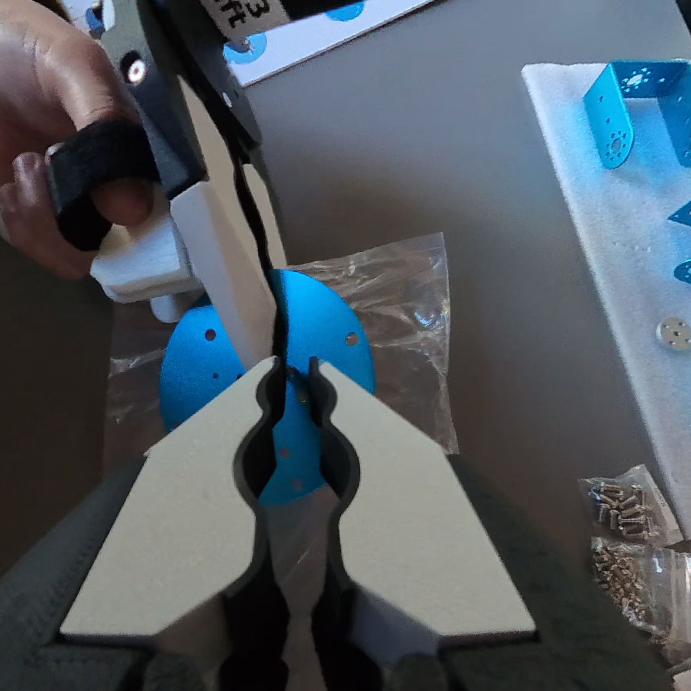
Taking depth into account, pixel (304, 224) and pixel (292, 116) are 0.078 m apart.
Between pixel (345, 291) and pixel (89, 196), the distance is 0.140 m.
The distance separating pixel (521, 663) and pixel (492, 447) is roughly 0.201 m.
